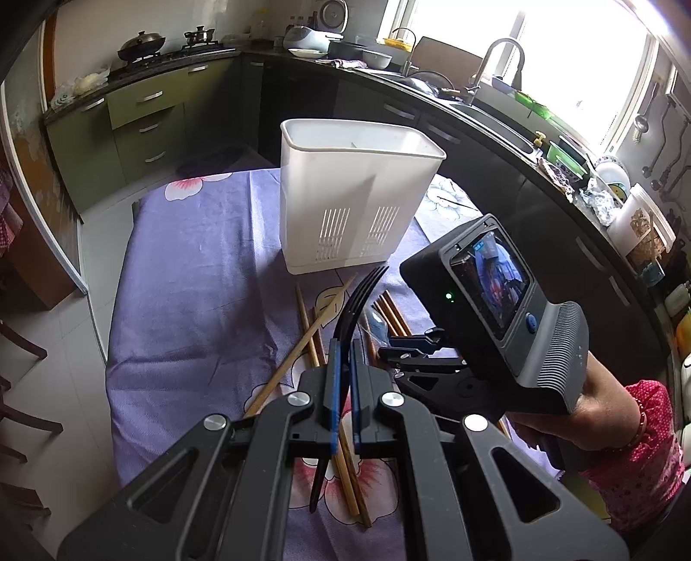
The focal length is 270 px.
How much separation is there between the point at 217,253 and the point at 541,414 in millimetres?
336

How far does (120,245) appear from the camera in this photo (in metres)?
1.053

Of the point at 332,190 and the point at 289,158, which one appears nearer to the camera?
the point at 289,158

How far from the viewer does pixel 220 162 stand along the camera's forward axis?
155.5 cm

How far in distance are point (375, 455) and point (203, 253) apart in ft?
0.970

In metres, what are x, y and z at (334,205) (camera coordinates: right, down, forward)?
(-0.008, -0.067, 0.223)

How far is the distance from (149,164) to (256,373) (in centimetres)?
174.0

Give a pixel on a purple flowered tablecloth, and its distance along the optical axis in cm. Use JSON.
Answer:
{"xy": [194, 281], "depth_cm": 26.5}

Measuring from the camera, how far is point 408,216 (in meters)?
0.270

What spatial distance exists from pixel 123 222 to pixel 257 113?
1.045 m

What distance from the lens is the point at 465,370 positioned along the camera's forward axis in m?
0.144

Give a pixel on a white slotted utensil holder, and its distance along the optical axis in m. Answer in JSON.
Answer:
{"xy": [354, 216], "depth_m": 0.244}

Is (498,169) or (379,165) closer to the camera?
(379,165)

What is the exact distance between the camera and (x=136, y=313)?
0.225m

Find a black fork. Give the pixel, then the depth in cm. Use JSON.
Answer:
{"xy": [352, 309], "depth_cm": 13.6}

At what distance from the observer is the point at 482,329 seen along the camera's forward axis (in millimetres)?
110

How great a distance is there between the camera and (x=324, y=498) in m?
0.169

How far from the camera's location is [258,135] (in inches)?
57.82

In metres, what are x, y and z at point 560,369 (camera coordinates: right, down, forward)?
(0.109, 0.043, 0.095)

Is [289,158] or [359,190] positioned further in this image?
[359,190]
